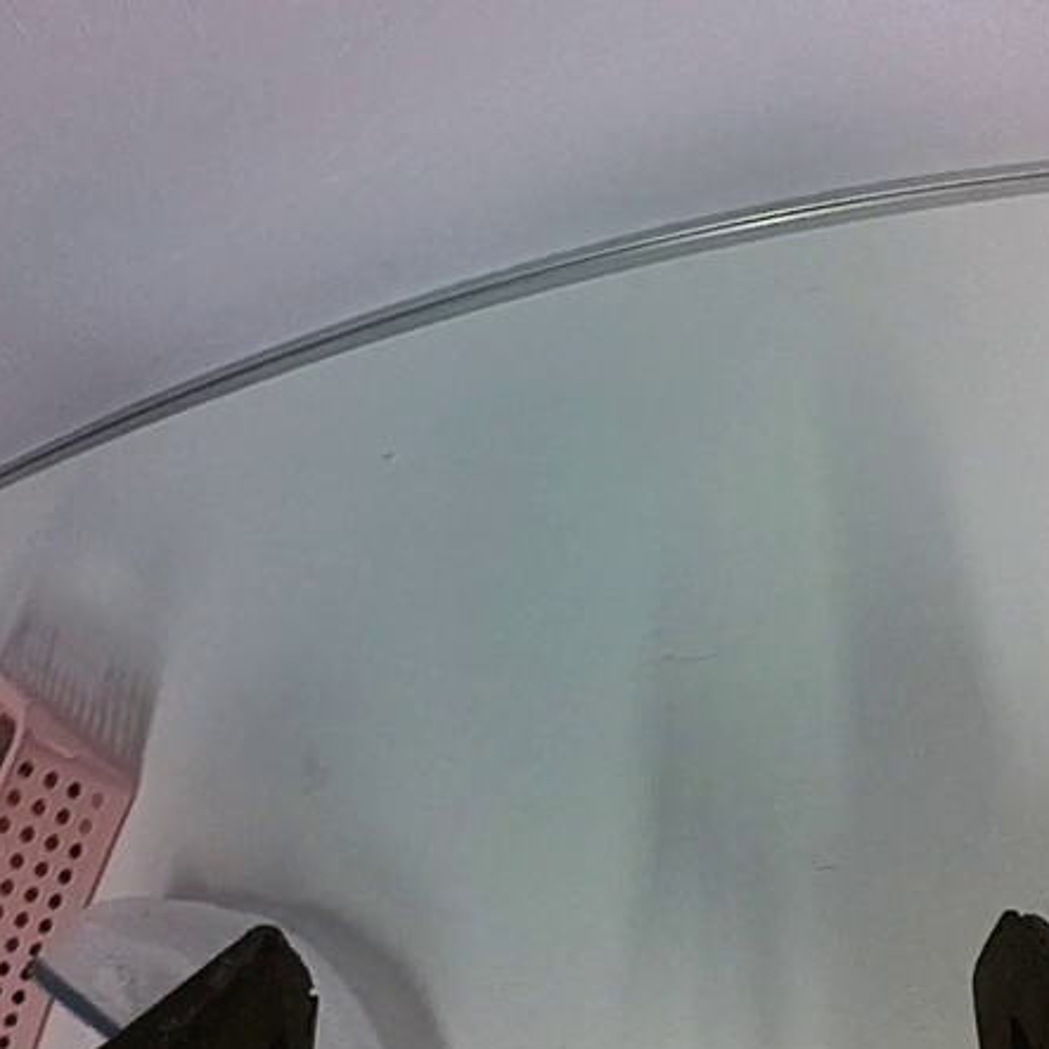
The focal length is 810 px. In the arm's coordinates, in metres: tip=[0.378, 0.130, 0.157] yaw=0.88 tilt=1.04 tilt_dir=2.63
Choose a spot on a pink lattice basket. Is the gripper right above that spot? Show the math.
Pink lattice basket: at (53, 815)
Spot straight below the gripper: (806, 999)
Gap right in the image ≈ -0.333 m
Gap up in the image ≈ 0.059 m
Image right, in the arm's axes = (cos(yaw), sin(yaw)) = (cos(0.88), sin(0.88)) = (0.637, 0.771)
Image up, in the arm's axes = (-sin(yaw), cos(yaw)) = (-0.771, 0.637)
Move = gap right × image right + gap up × image up = -0.333 × (0.637, 0.771) + 0.059 × (-0.771, 0.637) = (-0.258, -0.219) m
Target = tip + move = (0.378, 0.130) + (-0.258, -0.219) = (0.120, -0.089) m
Distance to move = √((-0.258)² + (-0.219)²) = 0.338 m
Lined up (within 0.02 m)? 0.338 ≥ 0.02, so no
